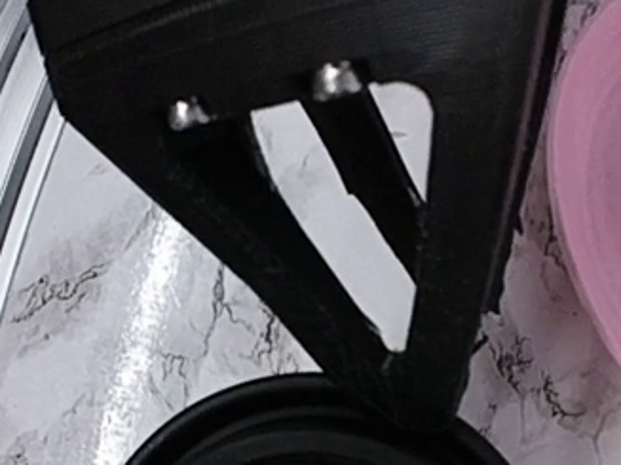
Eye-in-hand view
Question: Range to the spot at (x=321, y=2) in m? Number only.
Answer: 0.065

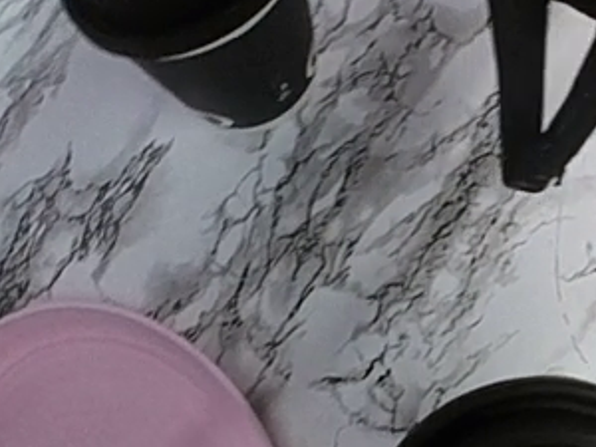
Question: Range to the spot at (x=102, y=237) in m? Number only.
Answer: 0.316

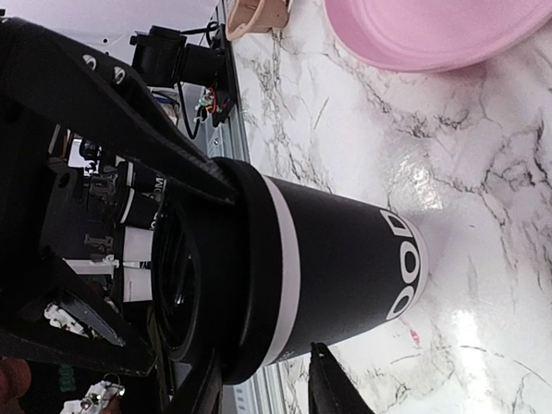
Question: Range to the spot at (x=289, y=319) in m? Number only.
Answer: 0.090

